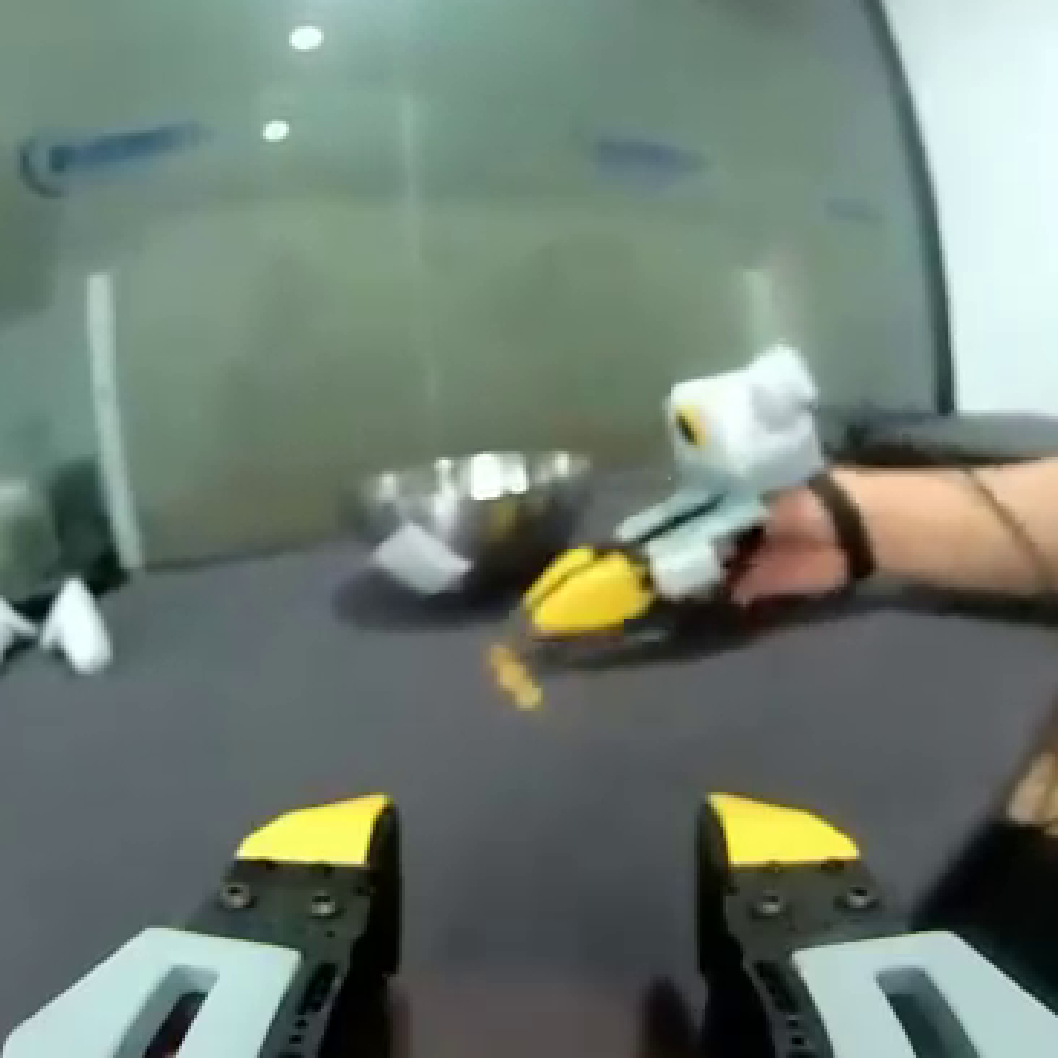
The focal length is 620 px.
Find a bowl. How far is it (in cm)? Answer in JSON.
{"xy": [475, 501], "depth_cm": 38.9}
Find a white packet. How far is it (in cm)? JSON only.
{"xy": [423, 562], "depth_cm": 41.2}
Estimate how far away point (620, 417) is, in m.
0.950
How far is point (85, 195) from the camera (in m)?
0.512
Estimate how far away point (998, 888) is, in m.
0.131
